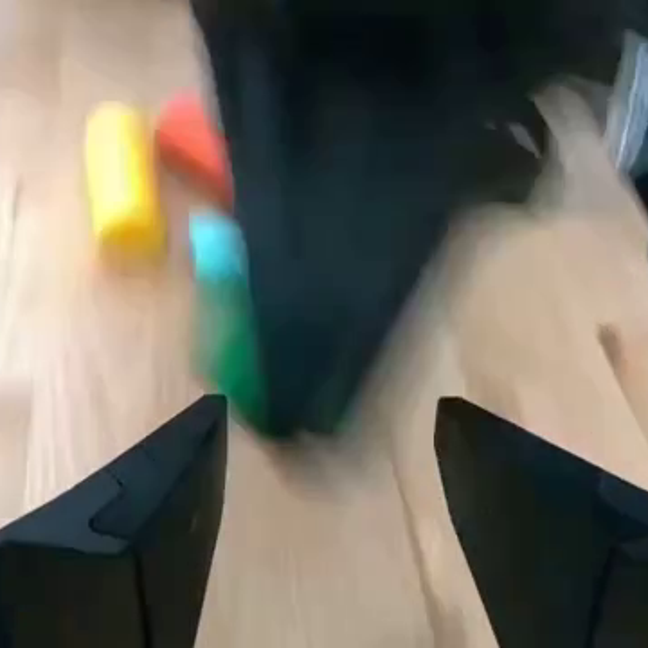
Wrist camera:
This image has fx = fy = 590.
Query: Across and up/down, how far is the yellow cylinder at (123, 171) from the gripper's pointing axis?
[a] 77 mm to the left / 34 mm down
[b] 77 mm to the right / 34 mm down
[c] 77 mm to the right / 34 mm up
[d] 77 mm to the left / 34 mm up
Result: [d]
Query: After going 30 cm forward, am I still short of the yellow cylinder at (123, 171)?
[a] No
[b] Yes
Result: [a]
